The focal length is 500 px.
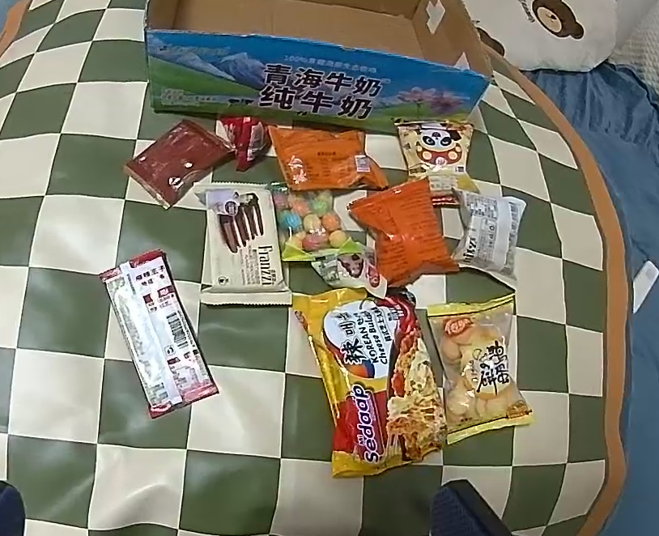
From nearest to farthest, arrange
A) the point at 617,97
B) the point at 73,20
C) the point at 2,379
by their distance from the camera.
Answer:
the point at 2,379 → the point at 73,20 → the point at 617,97

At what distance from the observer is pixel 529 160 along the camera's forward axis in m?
0.577

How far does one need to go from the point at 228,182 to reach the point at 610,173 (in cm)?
105.1

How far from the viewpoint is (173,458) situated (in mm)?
372

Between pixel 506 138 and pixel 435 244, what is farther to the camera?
pixel 506 138

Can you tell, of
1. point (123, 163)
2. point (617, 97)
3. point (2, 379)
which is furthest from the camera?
point (617, 97)

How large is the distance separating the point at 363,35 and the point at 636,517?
0.951m

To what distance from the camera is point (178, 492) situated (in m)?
0.367

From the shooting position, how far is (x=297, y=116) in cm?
49.8

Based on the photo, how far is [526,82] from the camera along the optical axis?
30.52 inches

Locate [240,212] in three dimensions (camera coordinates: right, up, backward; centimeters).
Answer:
(-8.0, 5.1, -44.6)

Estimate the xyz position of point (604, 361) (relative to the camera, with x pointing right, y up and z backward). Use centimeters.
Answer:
(33.5, -9.6, -52.5)

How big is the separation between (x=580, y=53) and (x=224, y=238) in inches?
49.87

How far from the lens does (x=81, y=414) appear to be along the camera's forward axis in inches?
14.22

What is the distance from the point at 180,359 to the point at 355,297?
0.166 meters

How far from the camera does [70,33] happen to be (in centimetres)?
50.7

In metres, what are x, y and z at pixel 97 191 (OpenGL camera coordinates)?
(-0.212, 0.077, -0.424)

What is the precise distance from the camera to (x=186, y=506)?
367mm

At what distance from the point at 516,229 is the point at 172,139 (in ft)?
1.158

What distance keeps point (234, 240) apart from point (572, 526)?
1.618ft

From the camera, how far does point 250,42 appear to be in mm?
403

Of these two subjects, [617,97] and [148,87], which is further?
[617,97]

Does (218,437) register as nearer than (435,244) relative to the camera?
Yes
